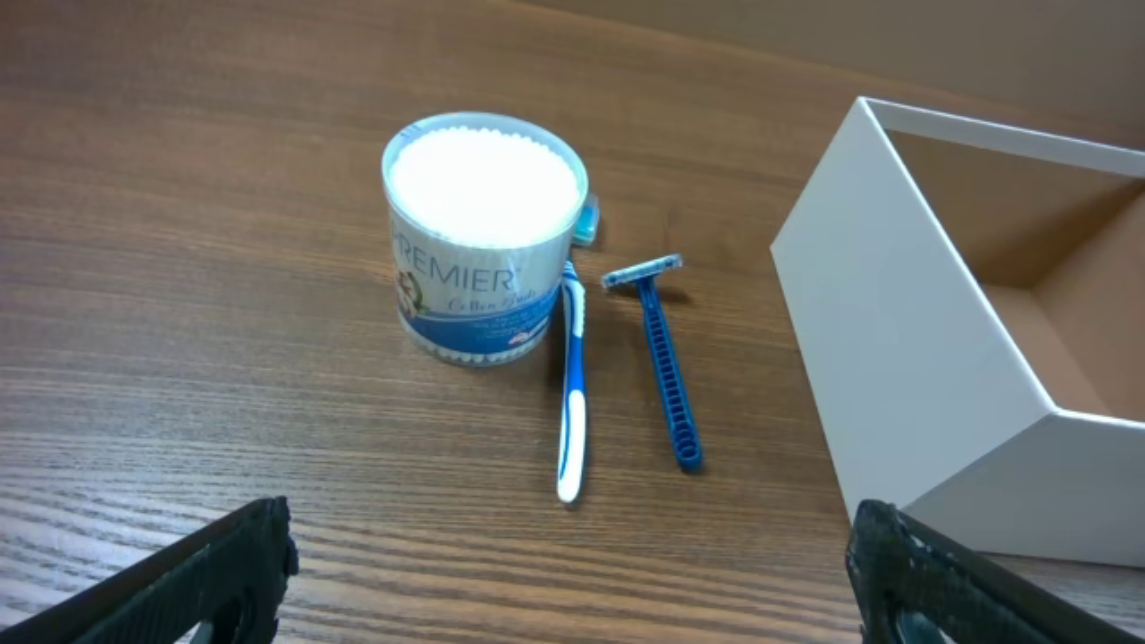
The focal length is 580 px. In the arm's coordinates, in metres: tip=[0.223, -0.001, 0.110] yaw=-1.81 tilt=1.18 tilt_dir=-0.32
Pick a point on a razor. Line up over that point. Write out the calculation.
Razor: at (666, 365)
Where the gripper would land: below the picture
Offset right in the picture: about 0.064 m
Offset up in the picture: about 0.127 m
Picture right, in the arm's axes = (cos(yaw), sin(yaw)) = (cos(-1.81), sin(-1.81)) = (-0.237, -0.972)
Picture up, in the arm's axes = (-sin(yaw), cos(yaw)) = (0.972, -0.237)
Move = offset right * picture right + offset up * picture up = 0.064 * (-0.237, -0.972) + 0.127 * (0.972, -0.237) = (0.108, -0.092) m
Goal = tip + move = (0.223, -0.001) + (0.108, -0.092) = (0.331, -0.093) m
Length of the move = sqrt(0.108^2 + (-0.092)^2) = 0.142 m
Lined up to begin with (within 0.02 m)? 0.142 >= 0.02, so no
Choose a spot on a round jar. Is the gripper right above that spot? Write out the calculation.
Round jar: at (478, 242)
Where the gripper would land: below the picture
Offset right in the picture: about -0.026 m
Offset up in the picture: about 0.119 m
Picture right, in the arm's axes = (cos(yaw), sin(yaw)) = (cos(-1.81), sin(-1.81)) = (-0.237, -0.972)
Picture up, in the arm's axes = (-sin(yaw), cos(yaw)) = (0.972, -0.237)
Move = offset right * picture right + offset up * picture up = -0.026 * (-0.237, -0.972) + 0.119 * (0.972, -0.237) = (0.122, -0.003) m
Goal = tip + move = (0.223, -0.001) + (0.122, -0.003) = (0.345, -0.004) m
Length of the move = sqrt(0.122^2 + (-0.003)^2) = 0.122 m
Lined up (within 0.02 m)? 0.122 >= 0.02, so no
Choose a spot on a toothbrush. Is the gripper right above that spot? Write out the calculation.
Toothbrush: at (573, 403)
Where the gripper would land: below the picture
Offset right in the picture: about 0.019 m
Offset up in the picture: about 0.098 m
Picture right, in the arm's axes = (cos(yaw), sin(yaw)) = (cos(-1.81), sin(-1.81)) = (-0.237, -0.972)
Picture up, in the arm's axes = (-sin(yaw), cos(yaw)) = (0.972, -0.237)
Move = offset right * picture right + offset up * picture up = 0.019 * (-0.237, -0.972) + 0.098 * (0.972, -0.237) = (0.091, -0.042) m
Goal = tip + move = (0.223, -0.001) + (0.091, -0.042) = (0.314, -0.043) m
Length of the move = sqrt(0.091^2 + (-0.042)^2) = 0.100 m
Lined up (within 0.02 m)? 0.100 >= 0.02, so no
